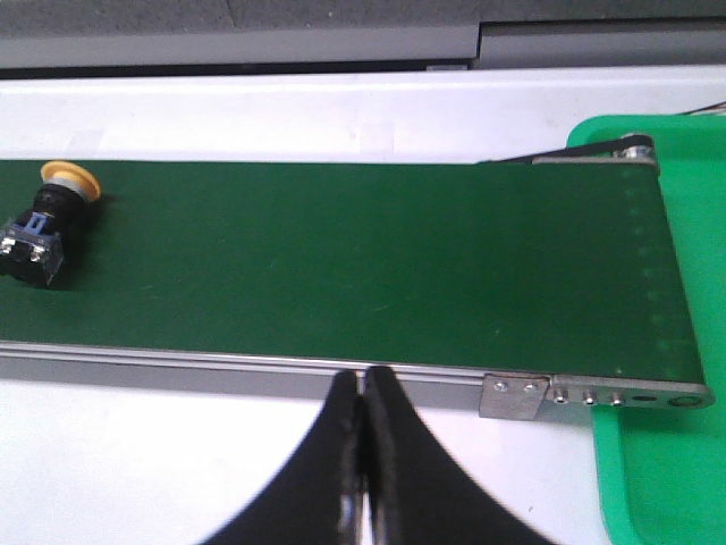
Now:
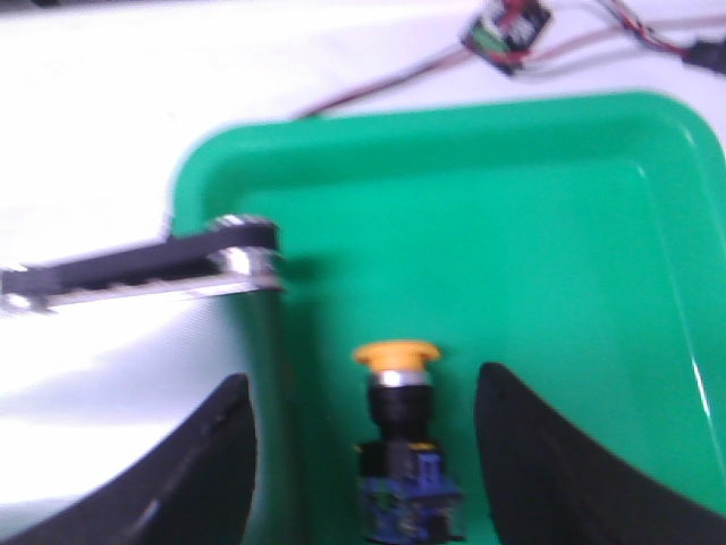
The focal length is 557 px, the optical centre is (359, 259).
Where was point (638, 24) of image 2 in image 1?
out of view
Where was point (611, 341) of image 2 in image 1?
out of view
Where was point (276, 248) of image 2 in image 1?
[653, 149]
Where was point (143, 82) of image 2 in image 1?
[523, 97]
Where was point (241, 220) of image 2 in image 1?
[631, 133]
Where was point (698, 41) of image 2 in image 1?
out of view
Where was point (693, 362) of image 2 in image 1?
out of view
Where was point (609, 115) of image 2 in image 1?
out of view
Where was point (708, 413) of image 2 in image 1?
out of view
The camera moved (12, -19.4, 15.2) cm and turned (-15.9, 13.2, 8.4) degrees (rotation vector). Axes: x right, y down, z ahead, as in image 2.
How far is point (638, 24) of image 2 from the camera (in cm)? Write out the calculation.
Same point in image 1: out of view, so can't triangulate
Estimated depth ≈ 33.2 cm
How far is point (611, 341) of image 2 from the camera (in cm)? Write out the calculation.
Same point in image 1: out of view, so can't triangulate
Estimated depth ≈ 27.9 cm
